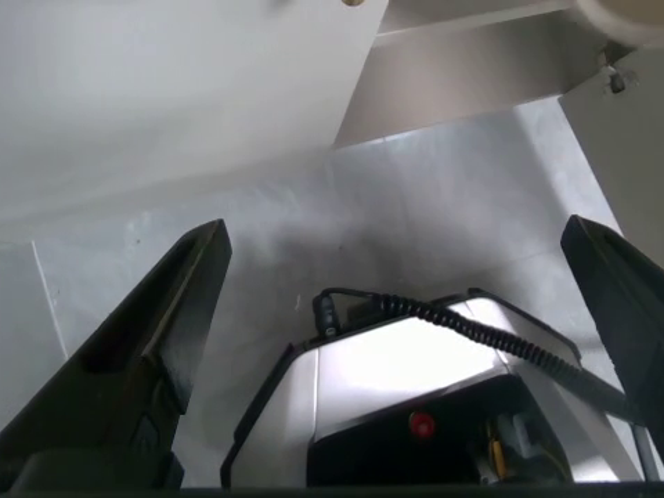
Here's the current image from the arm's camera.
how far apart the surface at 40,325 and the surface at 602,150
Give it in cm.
81.5 centimetres.
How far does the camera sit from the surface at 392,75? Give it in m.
0.600 metres.
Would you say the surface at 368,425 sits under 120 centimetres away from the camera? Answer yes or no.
Yes.
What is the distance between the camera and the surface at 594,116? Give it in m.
0.598 metres.
